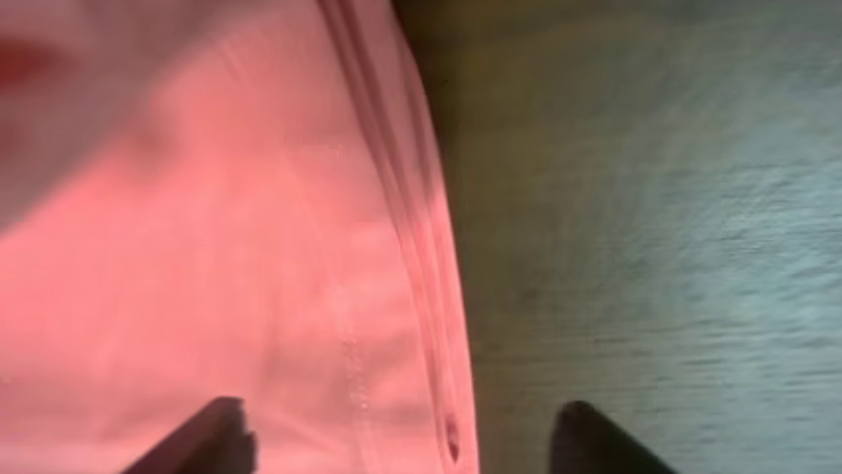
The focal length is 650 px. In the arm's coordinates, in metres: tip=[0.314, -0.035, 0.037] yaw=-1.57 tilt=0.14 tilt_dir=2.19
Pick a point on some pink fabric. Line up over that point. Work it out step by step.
Pink fabric: pixel (111, 215)
Where the gripper would land: (424, 260)
Offset right in the image ≈ -0.067 m
Offset up in the image ≈ 0.006 m
Image right, in the arm's axes = (cos(yaw), sin(yaw)) = (cos(-1.57), sin(-1.57)) = (0.001, -1.000)
Image up, in the arm's axes = (-sin(yaw), cos(yaw)) = (1.000, 0.001)
Move = offset right × image right + offset up × image up = -0.067 × (0.001, -1.000) + 0.006 × (1.000, 0.001) = (0.006, 0.067) m
New position = tip + move = (0.314, -0.035) + (0.006, 0.067) = (0.320, 0.032) m
Distance to move = √(0.006² + 0.067²) = 0.067 m
Already lined up (within 0.02 m)? 0.067 ≥ 0.02, so no
